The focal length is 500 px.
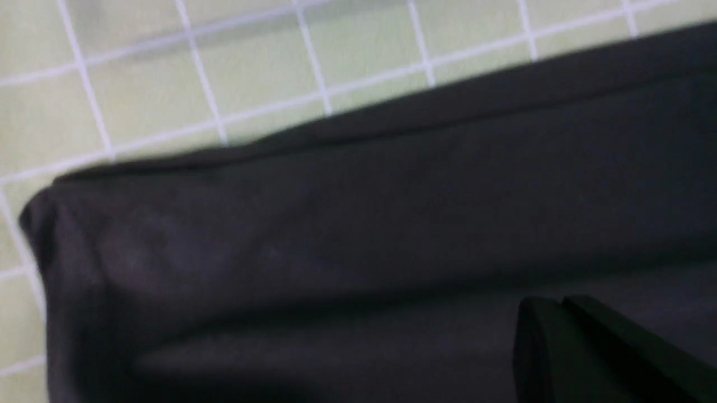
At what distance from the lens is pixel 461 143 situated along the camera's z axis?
204mm

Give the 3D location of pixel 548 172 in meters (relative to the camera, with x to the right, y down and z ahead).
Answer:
(0.077, -0.015, 0.207)

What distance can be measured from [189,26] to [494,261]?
15.8 centimetres

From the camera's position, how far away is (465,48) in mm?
214

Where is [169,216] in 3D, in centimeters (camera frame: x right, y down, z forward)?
(-7.7, 0.3, 20.6)

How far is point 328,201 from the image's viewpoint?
0.199 m

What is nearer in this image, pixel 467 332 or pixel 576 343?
pixel 576 343

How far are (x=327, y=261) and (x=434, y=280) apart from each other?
4.4 centimetres

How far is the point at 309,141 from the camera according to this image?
7.91 inches

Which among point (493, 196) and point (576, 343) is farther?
point (493, 196)

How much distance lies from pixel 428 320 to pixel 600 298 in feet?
0.242

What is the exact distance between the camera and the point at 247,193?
0.658 ft

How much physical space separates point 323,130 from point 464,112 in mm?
58

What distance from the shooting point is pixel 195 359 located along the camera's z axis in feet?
0.677

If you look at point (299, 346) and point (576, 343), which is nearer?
point (576, 343)

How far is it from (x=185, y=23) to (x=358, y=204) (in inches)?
4.03

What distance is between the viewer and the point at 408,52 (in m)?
0.212

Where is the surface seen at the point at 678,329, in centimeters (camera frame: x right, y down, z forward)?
(13.7, 5.2, 21.8)

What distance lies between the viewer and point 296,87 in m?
0.210

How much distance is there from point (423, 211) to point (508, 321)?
5.9cm

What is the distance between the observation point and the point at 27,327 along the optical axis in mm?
204
